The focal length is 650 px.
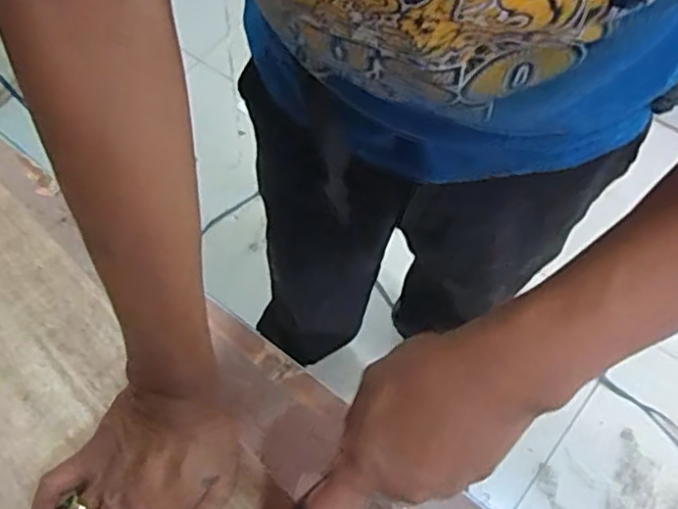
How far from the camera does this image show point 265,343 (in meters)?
0.509

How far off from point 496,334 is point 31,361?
0.352 metres

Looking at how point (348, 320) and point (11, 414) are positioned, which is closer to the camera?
point (11, 414)

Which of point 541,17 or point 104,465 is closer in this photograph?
point 541,17

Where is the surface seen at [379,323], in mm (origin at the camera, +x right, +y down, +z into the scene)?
(82, 147, 1371)

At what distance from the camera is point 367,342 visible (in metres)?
1.373

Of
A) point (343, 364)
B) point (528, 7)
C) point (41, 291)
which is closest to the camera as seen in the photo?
point (528, 7)

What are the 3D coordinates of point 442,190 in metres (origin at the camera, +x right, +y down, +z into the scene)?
(0.088, -0.055, 0.583)

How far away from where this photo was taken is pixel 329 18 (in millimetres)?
298

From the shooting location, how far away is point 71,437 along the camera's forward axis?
450mm

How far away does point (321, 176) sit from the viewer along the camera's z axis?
22.65 inches

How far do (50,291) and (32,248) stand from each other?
45 mm

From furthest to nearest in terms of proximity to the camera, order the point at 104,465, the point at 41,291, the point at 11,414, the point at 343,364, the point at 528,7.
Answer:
the point at 343,364 → the point at 41,291 → the point at 11,414 → the point at 104,465 → the point at 528,7

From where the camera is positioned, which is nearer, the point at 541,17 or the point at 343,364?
the point at 541,17

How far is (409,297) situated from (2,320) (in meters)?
0.756

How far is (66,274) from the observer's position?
512 mm

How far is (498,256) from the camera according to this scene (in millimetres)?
687

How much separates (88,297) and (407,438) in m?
0.295

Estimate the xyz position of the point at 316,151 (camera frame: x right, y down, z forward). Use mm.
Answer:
(-20, -85, 550)

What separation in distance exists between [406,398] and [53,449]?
27.1 cm

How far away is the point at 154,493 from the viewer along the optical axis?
1.281 feet

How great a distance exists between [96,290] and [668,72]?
44.2cm

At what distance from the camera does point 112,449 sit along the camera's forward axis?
41.5 centimetres
